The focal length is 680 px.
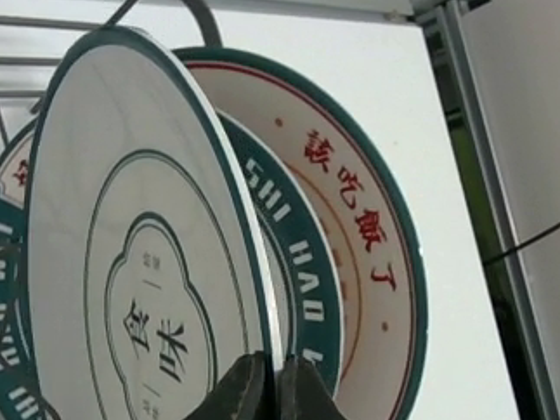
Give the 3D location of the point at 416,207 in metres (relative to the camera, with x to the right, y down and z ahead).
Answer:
(0.121, -0.002, 0.602)

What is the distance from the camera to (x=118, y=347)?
213 mm

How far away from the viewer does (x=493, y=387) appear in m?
0.632

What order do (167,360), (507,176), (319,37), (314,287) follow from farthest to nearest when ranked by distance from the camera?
(507,176) > (319,37) > (314,287) > (167,360)

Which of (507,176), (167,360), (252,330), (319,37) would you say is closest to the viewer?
(252,330)

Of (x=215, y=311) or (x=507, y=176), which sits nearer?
(x=215, y=311)

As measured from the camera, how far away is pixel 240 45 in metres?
0.485

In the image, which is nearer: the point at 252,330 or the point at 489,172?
the point at 252,330

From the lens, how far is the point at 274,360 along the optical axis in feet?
0.447

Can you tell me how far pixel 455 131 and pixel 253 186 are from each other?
2.218ft

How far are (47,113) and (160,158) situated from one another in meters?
0.069

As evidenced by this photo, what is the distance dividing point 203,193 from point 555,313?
2.540 ft

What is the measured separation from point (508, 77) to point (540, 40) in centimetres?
5.4

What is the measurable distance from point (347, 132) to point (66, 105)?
96mm

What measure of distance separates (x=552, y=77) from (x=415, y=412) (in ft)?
1.548

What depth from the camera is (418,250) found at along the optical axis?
0.236m

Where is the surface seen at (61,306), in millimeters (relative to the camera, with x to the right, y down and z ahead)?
(-77, 34, 241)

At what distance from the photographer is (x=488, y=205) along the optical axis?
0.868 meters

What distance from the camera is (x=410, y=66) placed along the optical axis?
2.111 ft

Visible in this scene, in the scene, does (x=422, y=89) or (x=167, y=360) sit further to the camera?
(x=422, y=89)

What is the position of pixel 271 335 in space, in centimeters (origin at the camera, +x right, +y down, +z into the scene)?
(-0.2, 2.7, 14.2)

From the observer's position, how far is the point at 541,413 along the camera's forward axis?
0.840 metres

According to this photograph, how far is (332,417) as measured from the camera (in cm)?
10.1
